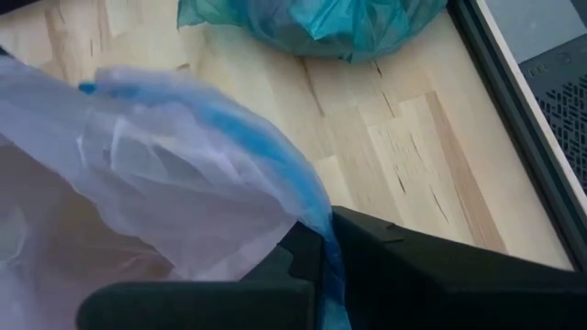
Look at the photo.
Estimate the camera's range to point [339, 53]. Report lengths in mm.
304 mm
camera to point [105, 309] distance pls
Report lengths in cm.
3.7 cm
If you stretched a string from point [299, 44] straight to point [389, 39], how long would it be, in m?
0.091 m
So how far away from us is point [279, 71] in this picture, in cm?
36.1 cm
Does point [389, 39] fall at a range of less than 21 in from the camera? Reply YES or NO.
YES
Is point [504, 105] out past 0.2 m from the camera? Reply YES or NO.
YES
